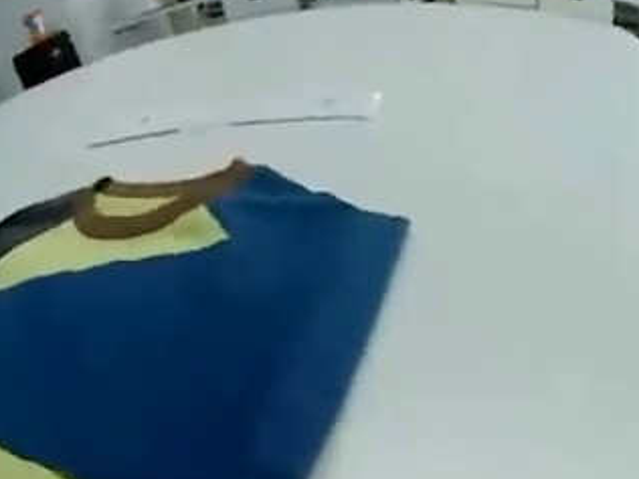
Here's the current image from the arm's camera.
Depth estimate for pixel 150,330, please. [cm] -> Roughly 17.2 cm from the viewpoint.
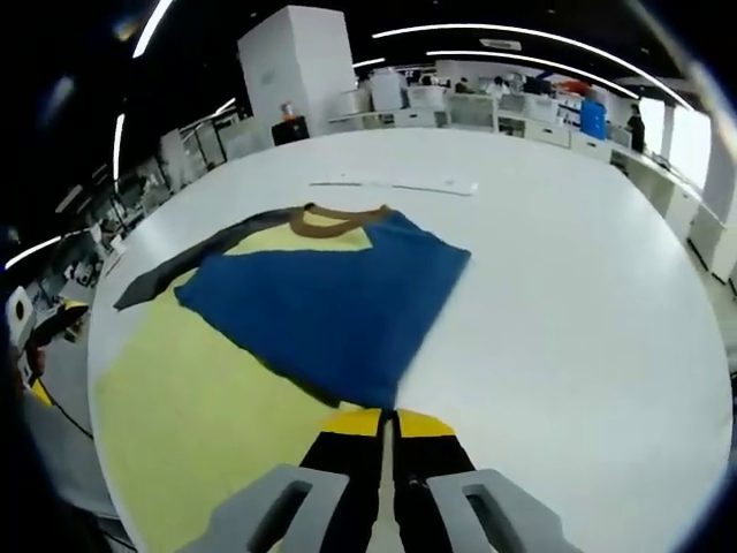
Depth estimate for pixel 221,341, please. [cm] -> Roughly 17.3 cm from the viewpoint.
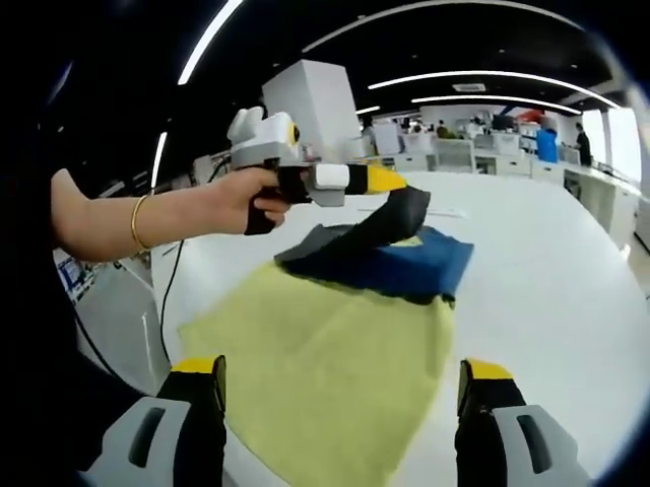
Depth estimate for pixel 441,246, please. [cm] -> Roughly 32.8 cm from the viewpoint.
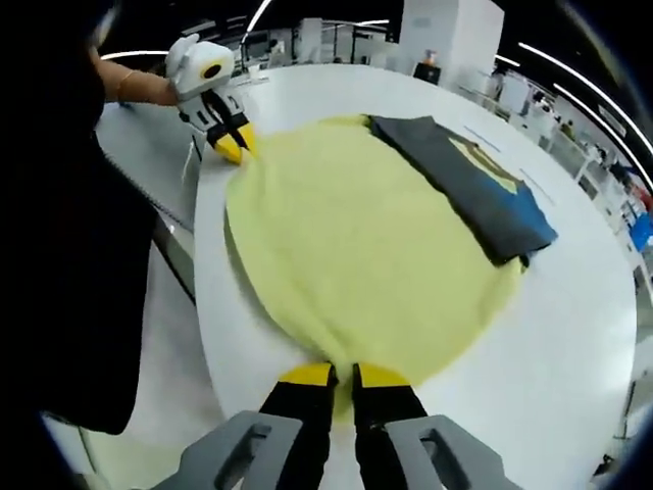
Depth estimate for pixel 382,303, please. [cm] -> Roughly 14.0 cm from the viewpoint.
